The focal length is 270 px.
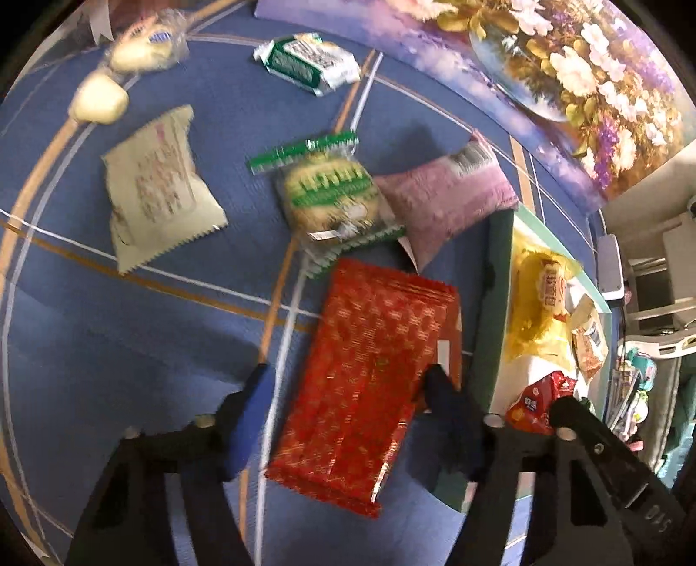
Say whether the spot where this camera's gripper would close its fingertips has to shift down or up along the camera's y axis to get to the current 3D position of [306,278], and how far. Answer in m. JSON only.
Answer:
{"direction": "up", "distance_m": 0.045}

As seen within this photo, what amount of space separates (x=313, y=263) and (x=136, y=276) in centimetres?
9.7

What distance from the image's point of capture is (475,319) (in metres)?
0.175

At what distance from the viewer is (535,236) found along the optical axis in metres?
0.197

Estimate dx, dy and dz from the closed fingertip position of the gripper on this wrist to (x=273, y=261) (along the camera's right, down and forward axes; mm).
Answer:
(-37, -54, 3)

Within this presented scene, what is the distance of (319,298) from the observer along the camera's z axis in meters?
0.139

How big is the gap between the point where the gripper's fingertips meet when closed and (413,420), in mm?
59

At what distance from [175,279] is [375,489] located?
0.140 m

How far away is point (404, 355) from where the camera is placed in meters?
0.116

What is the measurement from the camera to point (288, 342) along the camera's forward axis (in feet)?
0.427

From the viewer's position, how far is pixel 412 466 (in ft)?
0.465

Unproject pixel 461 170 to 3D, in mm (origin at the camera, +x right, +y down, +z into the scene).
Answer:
(68, -76, 135)

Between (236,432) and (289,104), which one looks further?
(289,104)

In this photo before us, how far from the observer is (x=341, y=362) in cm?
11.9

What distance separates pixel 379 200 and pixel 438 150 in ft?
0.356

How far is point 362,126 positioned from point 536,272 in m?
0.171

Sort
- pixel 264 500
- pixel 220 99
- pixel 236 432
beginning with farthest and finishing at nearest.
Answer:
pixel 220 99, pixel 264 500, pixel 236 432

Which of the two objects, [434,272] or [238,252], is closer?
[238,252]

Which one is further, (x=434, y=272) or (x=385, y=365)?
(x=434, y=272)

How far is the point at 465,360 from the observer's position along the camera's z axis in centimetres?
16.6

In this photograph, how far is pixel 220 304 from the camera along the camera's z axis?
0.398 feet

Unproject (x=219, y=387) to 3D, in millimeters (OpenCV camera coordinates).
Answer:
(-62, 43, 114)

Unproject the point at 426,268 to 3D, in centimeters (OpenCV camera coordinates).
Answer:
(5.1, -1.9, 16.5)

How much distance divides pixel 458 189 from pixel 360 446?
14.5 cm

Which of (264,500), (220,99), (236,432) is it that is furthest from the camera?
(220,99)

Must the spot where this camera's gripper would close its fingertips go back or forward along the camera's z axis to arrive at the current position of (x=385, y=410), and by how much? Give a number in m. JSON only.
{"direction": "back", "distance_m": 0.021}

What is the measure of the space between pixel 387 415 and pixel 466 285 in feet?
0.368
